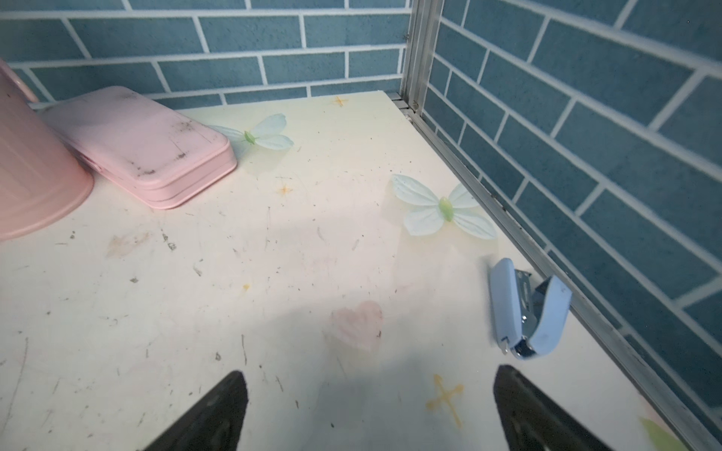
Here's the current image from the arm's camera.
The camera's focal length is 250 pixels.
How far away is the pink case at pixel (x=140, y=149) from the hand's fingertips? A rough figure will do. about 27 cm
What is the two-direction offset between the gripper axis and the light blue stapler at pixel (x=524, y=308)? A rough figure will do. 10 cm right, then 3 cm down
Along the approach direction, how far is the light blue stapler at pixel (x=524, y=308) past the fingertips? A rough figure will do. about 7 cm
